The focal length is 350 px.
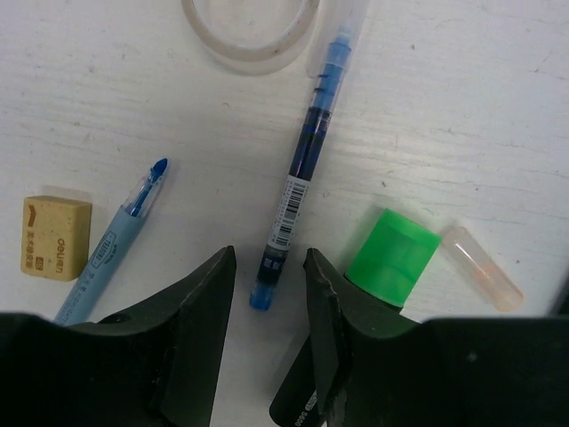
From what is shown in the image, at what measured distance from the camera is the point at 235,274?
14.8cm

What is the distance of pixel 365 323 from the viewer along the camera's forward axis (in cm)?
7.4

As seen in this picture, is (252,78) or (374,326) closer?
(374,326)

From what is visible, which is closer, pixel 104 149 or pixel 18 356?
pixel 18 356

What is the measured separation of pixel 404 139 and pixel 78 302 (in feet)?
0.502

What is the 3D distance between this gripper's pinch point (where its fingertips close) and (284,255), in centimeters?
0.9

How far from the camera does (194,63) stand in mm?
140

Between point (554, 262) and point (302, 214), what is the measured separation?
0.110 metres

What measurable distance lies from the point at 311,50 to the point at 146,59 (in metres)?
0.067

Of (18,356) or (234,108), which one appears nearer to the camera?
(18,356)

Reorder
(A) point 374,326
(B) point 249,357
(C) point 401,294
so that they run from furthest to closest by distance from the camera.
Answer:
(B) point 249,357, (C) point 401,294, (A) point 374,326

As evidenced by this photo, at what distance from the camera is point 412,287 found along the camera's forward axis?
0.138 meters

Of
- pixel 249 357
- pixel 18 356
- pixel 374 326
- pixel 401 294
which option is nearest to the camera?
pixel 18 356

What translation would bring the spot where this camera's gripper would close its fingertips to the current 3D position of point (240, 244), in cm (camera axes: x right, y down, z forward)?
(-1.3, -0.6, 0.1)

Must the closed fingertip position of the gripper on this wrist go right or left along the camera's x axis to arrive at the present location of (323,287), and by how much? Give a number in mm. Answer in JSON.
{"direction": "right", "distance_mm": 17}

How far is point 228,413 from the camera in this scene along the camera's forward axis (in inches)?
6.37

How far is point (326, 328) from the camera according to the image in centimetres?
8.6

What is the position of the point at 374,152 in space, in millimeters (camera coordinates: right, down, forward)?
(37, -27, 143)

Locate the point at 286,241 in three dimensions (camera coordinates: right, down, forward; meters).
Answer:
(0.001, 0.009, 0.141)

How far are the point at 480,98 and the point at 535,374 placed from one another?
136 millimetres

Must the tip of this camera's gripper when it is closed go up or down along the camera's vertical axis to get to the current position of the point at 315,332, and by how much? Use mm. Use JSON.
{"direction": "down", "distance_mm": 20}

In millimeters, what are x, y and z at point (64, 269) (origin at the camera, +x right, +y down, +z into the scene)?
(-91, 21, 142)

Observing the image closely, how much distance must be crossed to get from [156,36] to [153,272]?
9.8 centimetres

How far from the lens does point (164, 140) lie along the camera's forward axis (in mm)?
145

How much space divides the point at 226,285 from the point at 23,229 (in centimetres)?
8.7

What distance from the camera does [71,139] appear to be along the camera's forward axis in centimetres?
14.5

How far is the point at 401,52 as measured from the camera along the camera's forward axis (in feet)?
0.450
